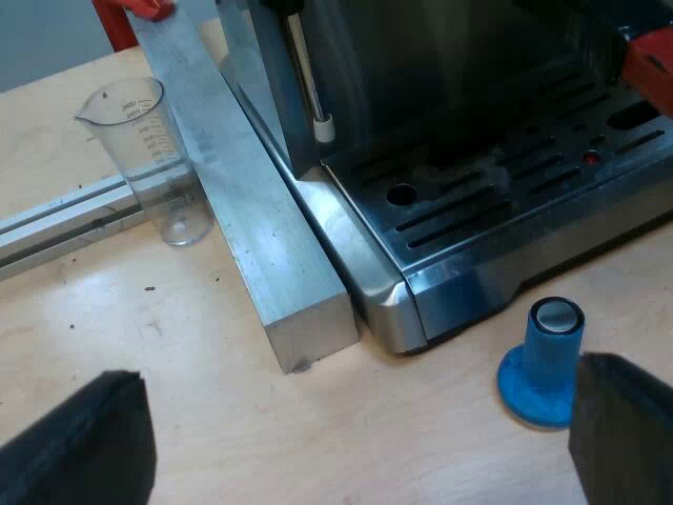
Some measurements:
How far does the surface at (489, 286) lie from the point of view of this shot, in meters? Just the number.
0.366

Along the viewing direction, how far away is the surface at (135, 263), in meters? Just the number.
0.475

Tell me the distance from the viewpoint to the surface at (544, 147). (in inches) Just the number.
15.8

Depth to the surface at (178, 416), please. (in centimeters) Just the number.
38.4

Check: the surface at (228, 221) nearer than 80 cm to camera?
Yes.

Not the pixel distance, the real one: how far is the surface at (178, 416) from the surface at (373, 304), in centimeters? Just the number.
13.8

